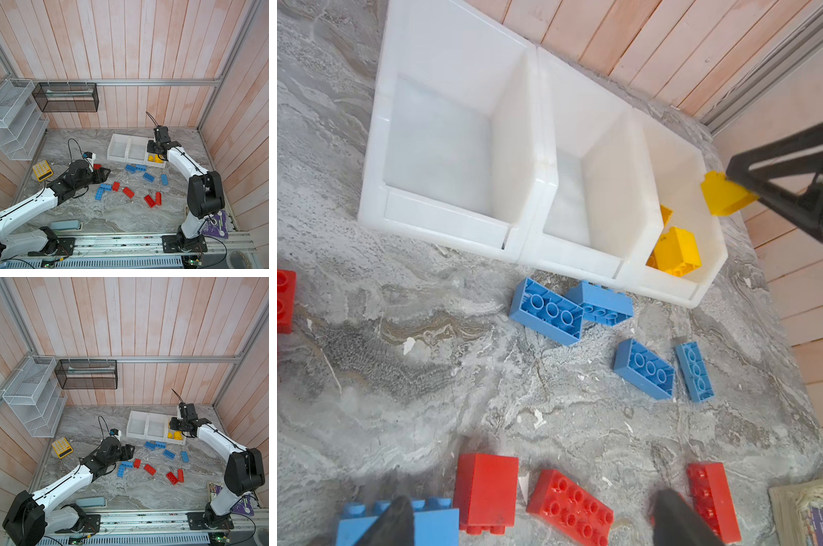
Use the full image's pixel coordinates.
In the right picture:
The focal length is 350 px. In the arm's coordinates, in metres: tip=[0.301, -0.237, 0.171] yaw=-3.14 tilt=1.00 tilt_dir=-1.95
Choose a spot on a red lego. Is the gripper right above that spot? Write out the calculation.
Red lego: pixel (486, 490)
Spot straight below the gripper: (402, 498)
Gap right in the picture ≈ 0.044 m
Gap up in the picture ≈ 0.004 m
Picture right, in the arm's axes = (cos(yaw), sin(yaw)) = (cos(-3.14), sin(-3.14)) = (-1.000, -0.002)
Picture up, in the arm's axes = (-sin(yaw), cos(yaw)) = (0.002, -1.000)
Move = gap right × picture right + gap up × picture up = 0.044 × (-1.000, -0.002) + 0.004 × (0.002, -1.000) = (-0.044, -0.004) m
Target = tip + move = (0.301, -0.237) + (-0.044, -0.004) = (0.257, -0.241) m
Distance to move = √((-0.044)² + (-0.004)²) = 0.044 m
Lined up (within 0.02 m)? 0.044 ≥ 0.02, so no
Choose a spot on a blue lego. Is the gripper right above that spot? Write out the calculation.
Blue lego: pixel (433, 522)
Spot straight below the gripper: (402, 498)
Gap right in the picture ≈ 0.012 m
Gap up in the picture ≈ -0.011 m
Picture right, in the arm's axes = (cos(yaw), sin(yaw)) = (cos(-3.14), sin(-3.14)) = (-1.000, -0.002)
Picture up, in the arm's axes = (-sin(yaw), cos(yaw)) = (0.002, -1.000)
Move = gap right × picture right + gap up × picture up = 0.012 × (-1.000, -0.002) + (-0.011) × (0.002, -1.000) = (-0.012, 0.011) m
Target = tip + move = (0.301, -0.237) + (-0.012, 0.011) = (0.289, -0.226) m
Distance to move = √((-0.012)² + 0.011²) = 0.016 m
Lined up (within 0.02 m)? 0.016 < 0.02, so yes
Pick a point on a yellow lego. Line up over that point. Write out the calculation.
Yellow lego: pixel (723, 194)
Spot straight below the gripper: (402, 498)
Gap right in the picture ≈ 0.208 m
Gap up in the picture ≈ 0.222 m
Picture right, in the arm's axes = (cos(yaw), sin(yaw)) = (cos(-3.14), sin(-3.14)) = (-1.000, -0.002)
Picture up, in the arm's axes = (-sin(yaw), cos(yaw)) = (0.002, -1.000)
Move = gap right × picture right + gap up × picture up = 0.208 × (-1.000, -0.002) + 0.222 × (0.002, -1.000) = (-0.208, -0.222) m
Target = tip + move = (0.301, -0.237) + (-0.208, -0.222) = (0.093, -0.459) m
Distance to move = √((-0.208)² + (-0.222)²) = 0.304 m
Already lined up (within 0.02 m)? 0.304 ≥ 0.02, so no
